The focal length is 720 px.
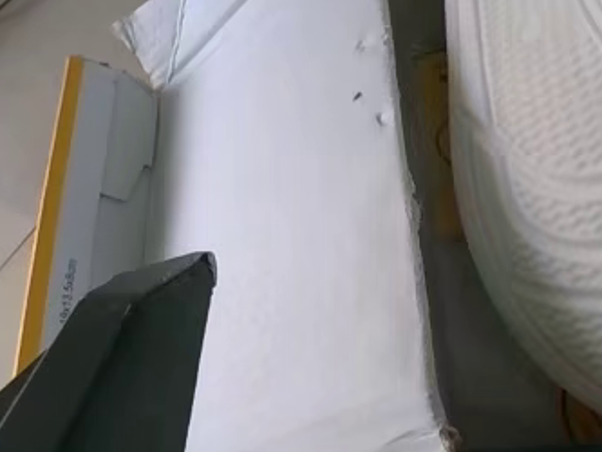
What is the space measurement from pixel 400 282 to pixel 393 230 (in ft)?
0.045

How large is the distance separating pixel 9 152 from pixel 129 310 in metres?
0.262

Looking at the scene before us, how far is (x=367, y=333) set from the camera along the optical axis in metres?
0.156

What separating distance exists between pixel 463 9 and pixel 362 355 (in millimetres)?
96

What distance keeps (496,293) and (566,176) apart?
4.0 cm

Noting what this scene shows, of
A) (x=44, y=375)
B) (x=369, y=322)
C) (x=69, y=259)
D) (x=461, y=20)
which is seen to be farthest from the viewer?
(x=69, y=259)

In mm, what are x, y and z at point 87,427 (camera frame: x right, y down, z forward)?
(-19, 18, 65)

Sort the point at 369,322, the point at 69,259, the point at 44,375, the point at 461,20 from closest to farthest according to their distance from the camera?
the point at 44,375 < the point at 369,322 < the point at 461,20 < the point at 69,259

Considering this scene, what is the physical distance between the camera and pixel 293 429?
16.2 centimetres

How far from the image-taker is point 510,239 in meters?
0.171

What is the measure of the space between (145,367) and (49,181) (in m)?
0.191

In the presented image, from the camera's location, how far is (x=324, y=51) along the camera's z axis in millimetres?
210

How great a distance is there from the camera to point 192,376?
9.4 centimetres

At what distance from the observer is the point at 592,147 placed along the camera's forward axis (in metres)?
0.147

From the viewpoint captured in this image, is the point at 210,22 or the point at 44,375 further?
the point at 210,22

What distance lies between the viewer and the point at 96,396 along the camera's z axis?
0.220 feet

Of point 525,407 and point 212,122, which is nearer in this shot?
point 525,407

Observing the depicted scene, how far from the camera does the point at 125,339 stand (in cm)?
7.4

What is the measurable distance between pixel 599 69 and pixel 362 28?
0.239 ft

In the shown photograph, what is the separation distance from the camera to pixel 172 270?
9.2 centimetres

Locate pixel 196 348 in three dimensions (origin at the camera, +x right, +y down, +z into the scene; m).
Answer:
(-0.014, 0.016, 0.096)

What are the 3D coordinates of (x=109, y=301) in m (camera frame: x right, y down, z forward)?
(-0.020, 0.008, 0.080)

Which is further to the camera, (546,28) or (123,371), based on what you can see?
(546,28)
